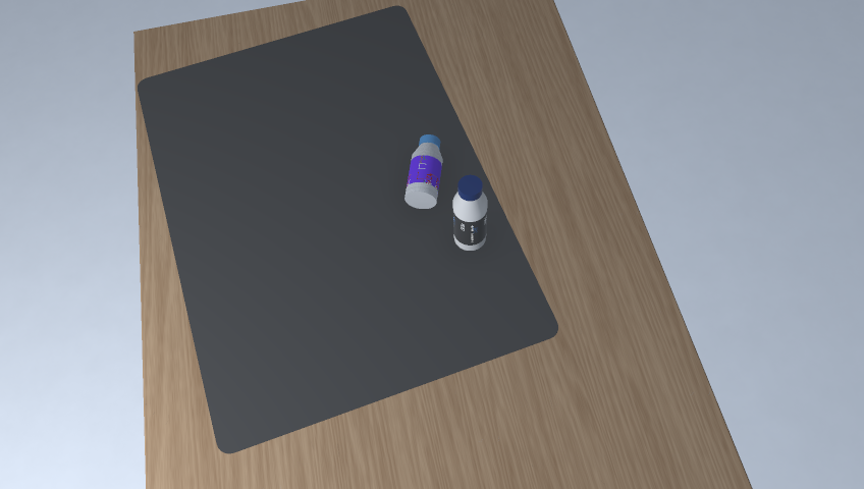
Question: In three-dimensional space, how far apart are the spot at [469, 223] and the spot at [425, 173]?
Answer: ~11.6 cm

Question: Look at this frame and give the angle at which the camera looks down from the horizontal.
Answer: ~61 degrees

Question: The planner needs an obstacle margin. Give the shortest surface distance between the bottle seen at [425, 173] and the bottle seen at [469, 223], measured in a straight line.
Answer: ~4.0 cm

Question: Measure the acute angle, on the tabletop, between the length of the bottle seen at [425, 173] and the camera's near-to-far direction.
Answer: ~12 degrees

